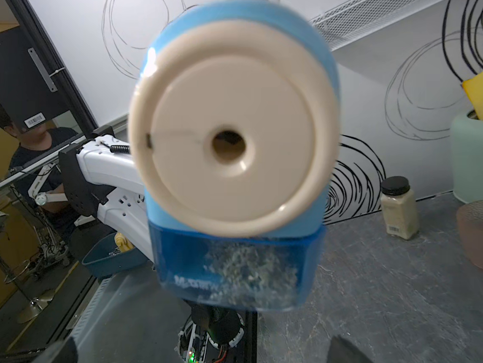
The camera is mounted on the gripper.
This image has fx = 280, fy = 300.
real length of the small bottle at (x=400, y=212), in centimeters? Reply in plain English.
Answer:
A ruler laid along the small bottle at (x=400, y=212) would read about 11.2 cm.
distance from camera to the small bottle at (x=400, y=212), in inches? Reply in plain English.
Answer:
The distance between the lens and the small bottle at (x=400, y=212) is 20.0 in.
